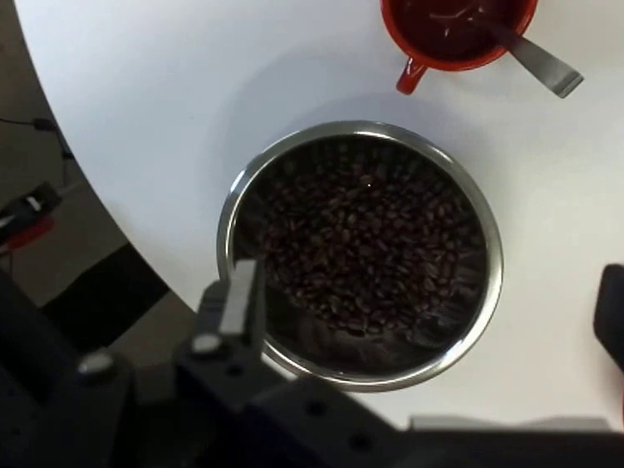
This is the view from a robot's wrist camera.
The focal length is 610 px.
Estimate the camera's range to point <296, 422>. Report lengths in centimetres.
8.9 cm
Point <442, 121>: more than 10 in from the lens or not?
yes
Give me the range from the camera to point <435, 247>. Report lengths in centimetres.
45.3 cm
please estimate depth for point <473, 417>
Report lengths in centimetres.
54.6 cm
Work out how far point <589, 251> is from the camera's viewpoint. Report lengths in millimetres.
478 mm
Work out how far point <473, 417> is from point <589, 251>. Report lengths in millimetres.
180 mm
